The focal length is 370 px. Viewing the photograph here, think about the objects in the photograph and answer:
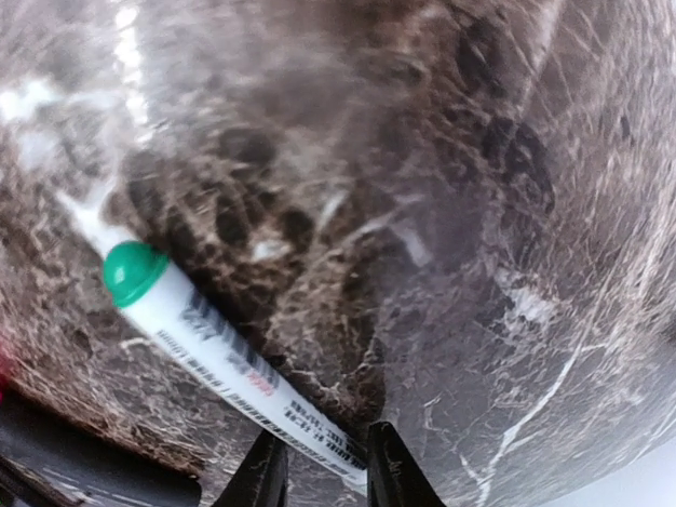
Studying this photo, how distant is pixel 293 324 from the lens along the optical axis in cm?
7.1

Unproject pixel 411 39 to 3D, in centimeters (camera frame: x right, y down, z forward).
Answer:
(1.1, -3.0, 4.6)

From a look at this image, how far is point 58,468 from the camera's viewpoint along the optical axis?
0.249 feet

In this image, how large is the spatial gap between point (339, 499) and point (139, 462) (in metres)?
0.080

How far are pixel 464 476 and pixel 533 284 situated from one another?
0.347 ft

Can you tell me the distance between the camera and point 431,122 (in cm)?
5.3

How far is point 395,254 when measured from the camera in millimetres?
65

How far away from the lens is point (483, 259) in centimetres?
6.9

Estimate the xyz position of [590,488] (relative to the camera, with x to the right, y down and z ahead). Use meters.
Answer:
(0.216, 0.198, 0.220)

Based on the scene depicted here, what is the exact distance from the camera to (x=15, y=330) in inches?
2.52

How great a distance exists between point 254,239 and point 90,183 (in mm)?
30

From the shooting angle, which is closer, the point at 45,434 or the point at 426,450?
the point at 45,434

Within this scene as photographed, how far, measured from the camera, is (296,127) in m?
0.051

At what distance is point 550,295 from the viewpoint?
0.255 ft

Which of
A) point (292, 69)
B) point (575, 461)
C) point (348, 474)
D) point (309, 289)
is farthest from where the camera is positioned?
point (575, 461)

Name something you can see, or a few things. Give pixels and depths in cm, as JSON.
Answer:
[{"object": "green cap", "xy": [134, 274], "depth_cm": 5.0}]

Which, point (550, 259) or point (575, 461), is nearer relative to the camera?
point (550, 259)

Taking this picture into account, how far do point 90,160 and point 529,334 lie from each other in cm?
10.1
